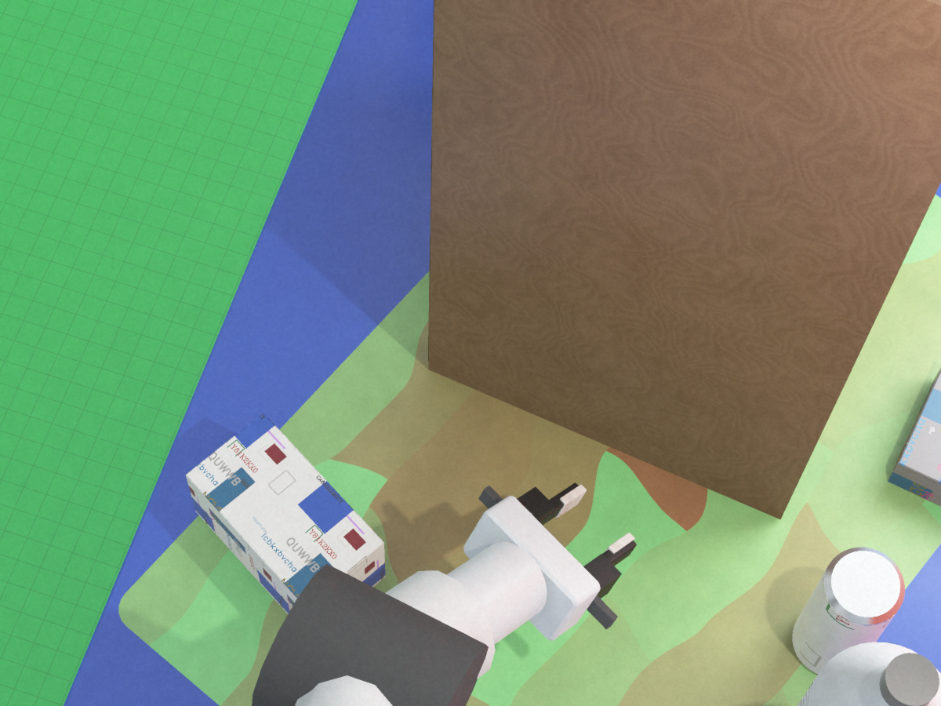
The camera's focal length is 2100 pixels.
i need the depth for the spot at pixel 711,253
1.2 m
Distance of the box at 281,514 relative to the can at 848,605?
0.4 m
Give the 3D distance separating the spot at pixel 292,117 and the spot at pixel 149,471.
0.5 m
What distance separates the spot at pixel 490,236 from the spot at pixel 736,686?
0.4 m
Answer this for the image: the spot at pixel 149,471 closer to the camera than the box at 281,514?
nope
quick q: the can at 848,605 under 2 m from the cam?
yep
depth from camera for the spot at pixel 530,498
1.4 m
